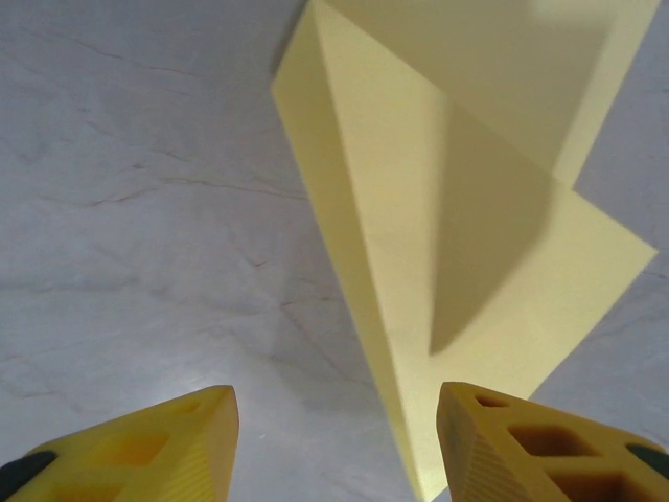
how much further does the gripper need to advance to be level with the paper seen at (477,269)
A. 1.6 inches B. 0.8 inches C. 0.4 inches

A.

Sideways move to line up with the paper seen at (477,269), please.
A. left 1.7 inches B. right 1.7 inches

B.

